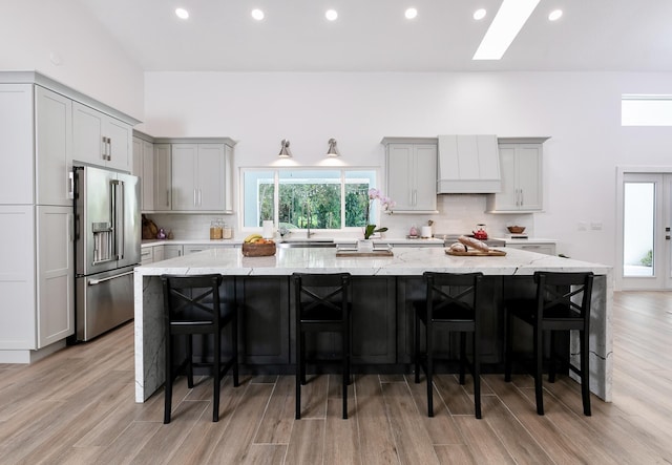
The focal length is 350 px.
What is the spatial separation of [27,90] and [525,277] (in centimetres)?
438

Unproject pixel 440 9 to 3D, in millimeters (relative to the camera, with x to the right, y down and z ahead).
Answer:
(1383, -2948, 4668)

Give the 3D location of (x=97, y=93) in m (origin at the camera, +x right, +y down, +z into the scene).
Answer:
(-3.21, -1.86, 4.74)

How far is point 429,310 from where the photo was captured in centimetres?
218

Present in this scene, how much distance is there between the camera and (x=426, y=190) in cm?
547

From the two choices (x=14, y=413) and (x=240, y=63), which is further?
(x=240, y=63)

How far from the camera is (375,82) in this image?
5.81 m

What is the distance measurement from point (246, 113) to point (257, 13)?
1539 millimetres

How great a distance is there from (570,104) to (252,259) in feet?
19.5

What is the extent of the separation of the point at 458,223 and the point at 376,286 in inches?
142

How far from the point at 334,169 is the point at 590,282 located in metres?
4.28

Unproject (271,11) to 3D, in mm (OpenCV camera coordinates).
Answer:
(-855, -2934, 4668)

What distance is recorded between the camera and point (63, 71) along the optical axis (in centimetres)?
418

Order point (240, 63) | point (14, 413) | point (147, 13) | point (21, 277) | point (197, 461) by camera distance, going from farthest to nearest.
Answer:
1. point (240, 63)
2. point (147, 13)
3. point (21, 277)
4. point (14, 413)
5. point (197, 461)

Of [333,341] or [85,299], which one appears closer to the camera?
[333,341]

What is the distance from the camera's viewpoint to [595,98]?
5.83 meters

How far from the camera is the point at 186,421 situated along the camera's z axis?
2150 mm

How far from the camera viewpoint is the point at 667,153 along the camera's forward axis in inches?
231

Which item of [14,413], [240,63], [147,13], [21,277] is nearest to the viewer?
[14,413]

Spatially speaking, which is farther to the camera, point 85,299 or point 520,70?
point 520,70

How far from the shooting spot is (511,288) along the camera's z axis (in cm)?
271

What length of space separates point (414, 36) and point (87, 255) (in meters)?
4.94

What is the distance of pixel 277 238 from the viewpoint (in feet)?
18.8
